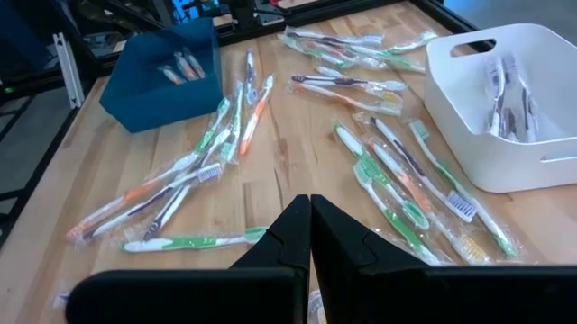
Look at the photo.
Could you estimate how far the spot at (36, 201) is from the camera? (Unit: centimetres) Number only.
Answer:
41.5
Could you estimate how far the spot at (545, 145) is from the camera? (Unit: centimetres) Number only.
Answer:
23.7
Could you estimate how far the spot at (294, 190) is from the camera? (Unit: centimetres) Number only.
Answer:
34.8
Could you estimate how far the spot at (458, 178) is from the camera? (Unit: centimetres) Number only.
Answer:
31.2
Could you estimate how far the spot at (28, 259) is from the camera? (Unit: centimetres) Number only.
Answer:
34.7
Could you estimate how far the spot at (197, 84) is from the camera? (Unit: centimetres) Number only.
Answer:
44.4
